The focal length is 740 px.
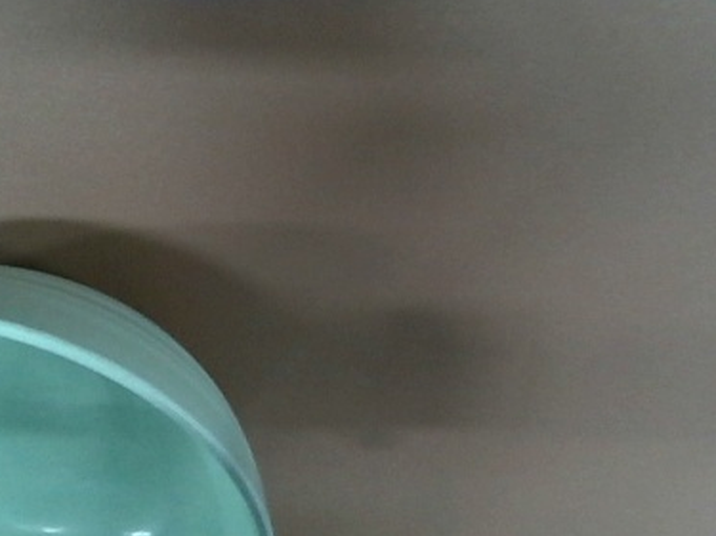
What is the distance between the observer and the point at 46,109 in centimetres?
15.9

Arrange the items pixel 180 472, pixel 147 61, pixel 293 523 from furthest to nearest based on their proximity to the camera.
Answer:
pixel 293 523, pixel 180 472, pixel 147 61

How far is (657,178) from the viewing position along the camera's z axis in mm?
180

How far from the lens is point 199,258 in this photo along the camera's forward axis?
0.18 metres

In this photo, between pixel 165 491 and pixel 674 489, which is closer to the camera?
pixel 165 491

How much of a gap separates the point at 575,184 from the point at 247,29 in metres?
0.08

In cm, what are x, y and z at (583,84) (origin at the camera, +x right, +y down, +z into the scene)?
(4.9, -4.0, 16.8)

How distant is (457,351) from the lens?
198 millimetres

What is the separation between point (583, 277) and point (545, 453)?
58mm

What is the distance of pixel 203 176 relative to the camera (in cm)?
17.0

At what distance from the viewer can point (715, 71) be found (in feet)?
0.55

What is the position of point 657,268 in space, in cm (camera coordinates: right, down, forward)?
(7.5, 0.0, 19.2)

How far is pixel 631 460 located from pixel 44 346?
0.562 ft

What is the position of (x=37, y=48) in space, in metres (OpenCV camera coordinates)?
(-0.068, -0.047, 0.153)

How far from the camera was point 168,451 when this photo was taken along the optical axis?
0.633 ft

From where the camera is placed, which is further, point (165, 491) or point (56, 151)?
point (165, 491)

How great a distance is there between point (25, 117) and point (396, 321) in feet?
0.33

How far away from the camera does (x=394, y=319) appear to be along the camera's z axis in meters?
0.19

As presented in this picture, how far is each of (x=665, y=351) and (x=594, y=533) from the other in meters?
0.07

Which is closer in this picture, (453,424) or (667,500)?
(453,424)

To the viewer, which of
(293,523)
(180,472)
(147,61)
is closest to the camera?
(147,61)

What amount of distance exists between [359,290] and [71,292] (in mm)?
71

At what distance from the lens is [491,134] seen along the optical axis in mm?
171
